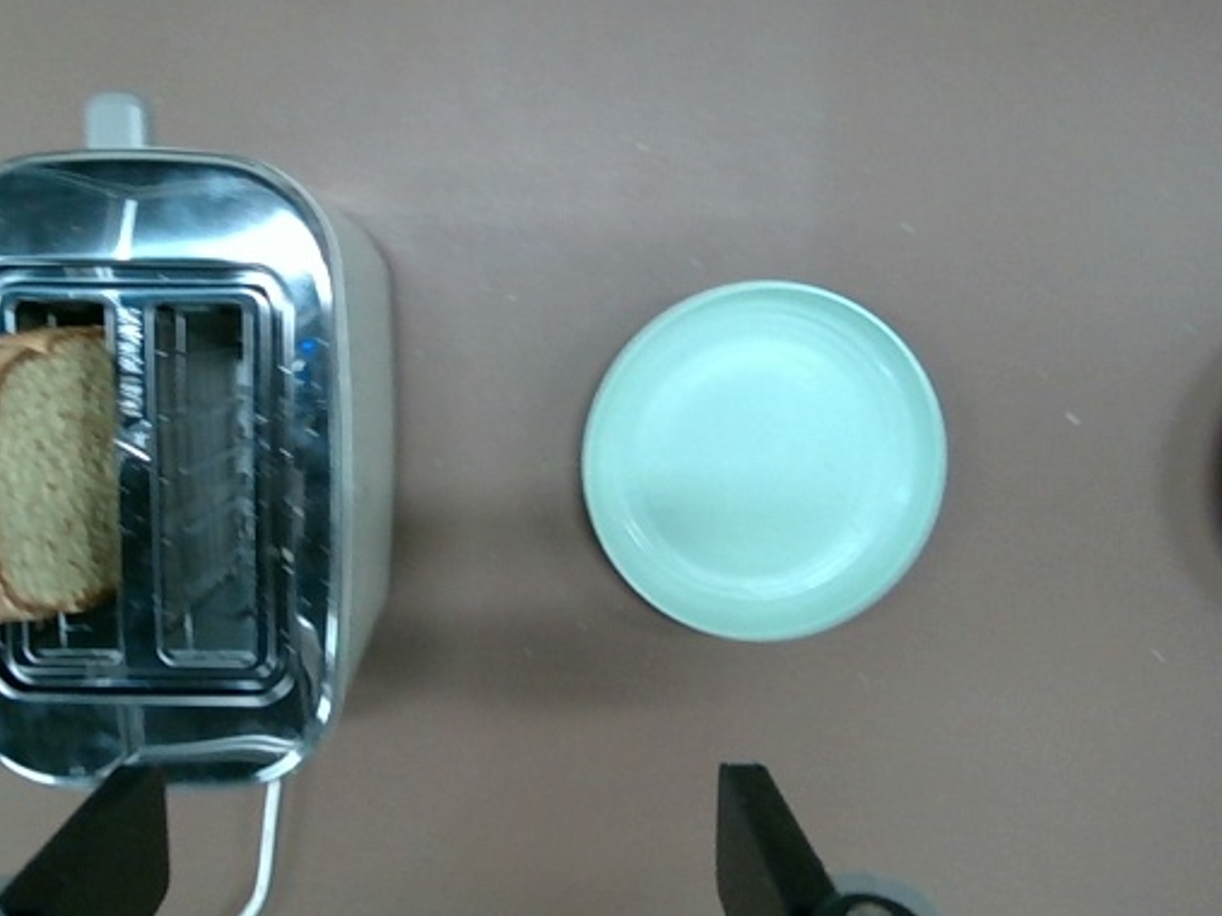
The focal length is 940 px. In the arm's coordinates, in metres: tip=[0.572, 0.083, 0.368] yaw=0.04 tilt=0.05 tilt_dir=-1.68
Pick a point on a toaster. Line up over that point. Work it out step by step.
Toaster: at (237, 297)
Where the gripper would land: (491, 448)
Error right in the image ≈ -0.088 m
Error up in the image ≈ 0.087 m
Image right, in the arm's axes = (cos(yaw), sin(yaw)) = (cos(0.04), sin(0.04)) = (0.999, 0.040)
Image up, in the arm's axes = (-sin(yaw), cos(yaw)) = (-0.040, 0.999)
Move = error right · image right + error up · image up = -0.088 · (0.999, 0.040) + 0.087 · (-0.040, 0.999) = (-0.091, 0.083) m
New position = tip + move = (0.572, 0.083) + (-0.091, 0.083) = (0.481, 0.166) m
Length of the move = √((-0.091)² + 0.083²) = 0.123 m
Lined up already (within 0.02 m)? 0.123 ≥ 0.02, so no
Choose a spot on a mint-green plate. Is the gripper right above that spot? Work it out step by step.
Mint-green plate: at (767, 432)
Where the gripper would land: (491, 448)
Error right in the image ≈ 0.156 m
Error up in the image ≈ 0.008 m
Image right, in the arm's axes = (cos(yaw), sin(yaw)) = (cos(0.04), sin(0.04)) = (0.999, 0.040)
Image up, in the arm's axes = (-sin(yaw), cos(yaw)) = (-0.040, 0.999)
Move = error right · image right + error up · image up = 0.156 · (0.999, 0.040) + 0.008 · (-0.040, 0.999) = (0.156, 0.014) m
New position = tip + move = (0.572, 0.083) + (0.156, 0.014) = (0.728, 0.097) m
Length of the move = √(0.156² + 0.014²) = 0.157 m
Lined up (within 0.02 m)? 0.157 ≥ 0.02, so no
